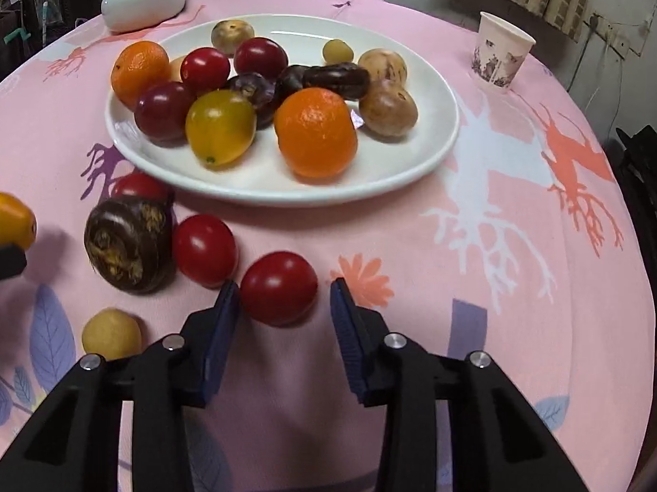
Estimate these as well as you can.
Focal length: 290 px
Query: Does the red tomato located at [279, 288] surpass 6 centimetres in width?
Result: No
Query: The dark wrinkled fruit located at [128, 244] is how far from the small yellow fruit located at [111, 332]?
Result: Roughly 3.8 centimetres
Query: Estimate how far from the lens the dark wrinkled fruit located at [128, 244] is.
Result: Roughly 10.9 centimetres
Query: What's the z-distance of the red tomato located at [279, 288] from the camera?
Result: Roughly 10.8 centimetres
